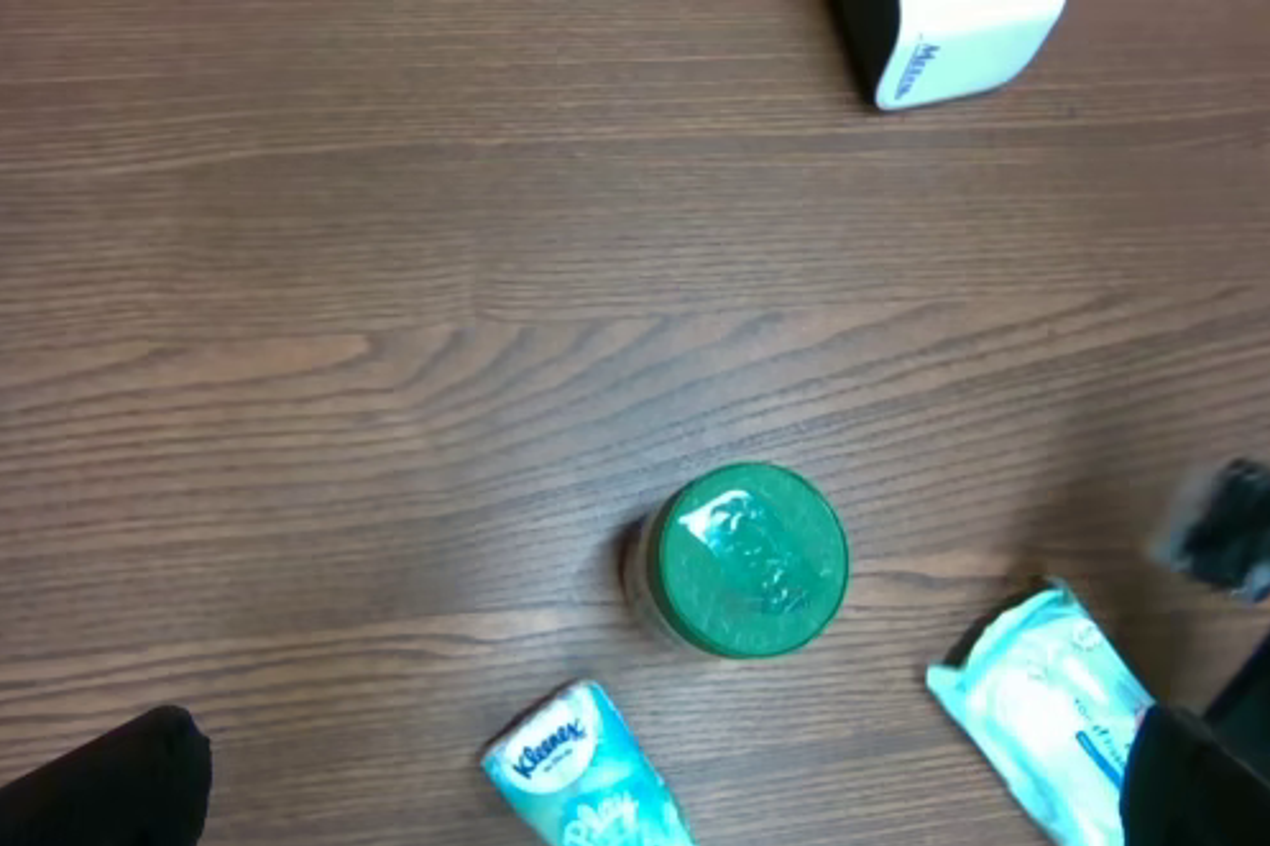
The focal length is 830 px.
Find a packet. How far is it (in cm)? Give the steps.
Location: (1043, 699)
Opposite edges: (1020, 804), (1153, 700)
Size in pixels = √((1153 - 1020)² + (804 - 700)²) = 169 px
Real size ≈ 7.1 cm
Depth = focal length · real size / size in pixels = 830 · 7.1 / 169 = 34.9 cm
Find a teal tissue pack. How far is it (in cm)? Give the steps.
Location: (573, 775)
Opposite edges: (540, 833), (647, 759)
Size in pixels = √((647 - 540)² + (833 - 759)²) = 130 px
Real size ≈ 4.6 cm
Depth = focal length · real size / size in pixels = 830 · 4.6 / 130 = 29.4 cm
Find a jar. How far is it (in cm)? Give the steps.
Location: (737, 553)
Opposite edges: (673, 636), (818, 491)
Size in pixels = √((818 - 673)² + (636 - 491)²) = 205 px
Real size ≈ 6.8 cm
Depth = focal length · real size / size in pixels = 830 · 6.8 / 205 = 27.5 cm
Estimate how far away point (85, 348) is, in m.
0.337
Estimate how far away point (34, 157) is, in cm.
34.9
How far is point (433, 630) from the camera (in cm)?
33.5
